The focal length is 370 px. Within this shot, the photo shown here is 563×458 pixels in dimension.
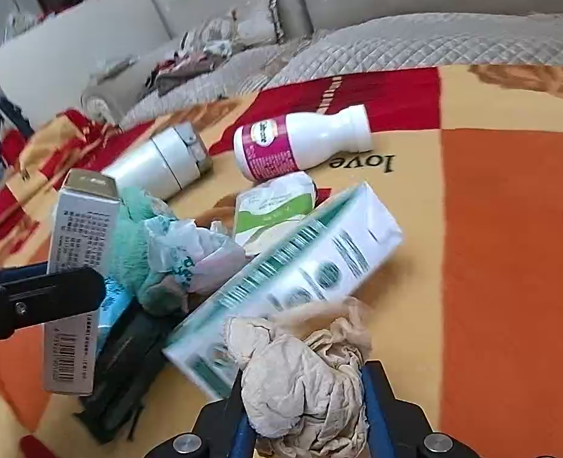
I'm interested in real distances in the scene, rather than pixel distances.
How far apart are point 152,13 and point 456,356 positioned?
7.950 feet

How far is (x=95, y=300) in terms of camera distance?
13.7cm

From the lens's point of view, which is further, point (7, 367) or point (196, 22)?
point (196, 22)

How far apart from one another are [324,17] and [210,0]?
65.7 cm

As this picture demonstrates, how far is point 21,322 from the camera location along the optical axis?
0.373 feet

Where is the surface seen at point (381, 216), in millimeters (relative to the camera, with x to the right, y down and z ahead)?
(46, -6, 170)

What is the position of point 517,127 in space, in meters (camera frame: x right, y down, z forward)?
(0.190, -0.090, 0.255)

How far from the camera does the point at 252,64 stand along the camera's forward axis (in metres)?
1.323

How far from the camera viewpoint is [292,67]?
1101 millimetres

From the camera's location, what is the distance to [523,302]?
146 millimetres

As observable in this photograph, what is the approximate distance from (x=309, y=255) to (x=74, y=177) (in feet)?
0.353

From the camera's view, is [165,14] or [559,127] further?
[165,14]

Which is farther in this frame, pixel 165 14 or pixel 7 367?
pixel 165 14

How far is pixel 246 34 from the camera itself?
1512mm

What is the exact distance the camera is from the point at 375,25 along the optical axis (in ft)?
3.679

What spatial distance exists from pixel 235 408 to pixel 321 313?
0.045 m

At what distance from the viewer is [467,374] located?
134 millimetres

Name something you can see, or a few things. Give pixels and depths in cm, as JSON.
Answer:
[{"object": "white flask", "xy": [162, 165], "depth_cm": 34.0}, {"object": "patterned blanket", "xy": [542, 242], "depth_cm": 16.6}, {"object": "crumpled beige tissue", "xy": [307, 392], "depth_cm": 8.8}, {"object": "pink-labelled bottle", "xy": [301, 142], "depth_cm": 28.4}, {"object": "green-printed carton", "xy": [301, 273], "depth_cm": 15.5}]
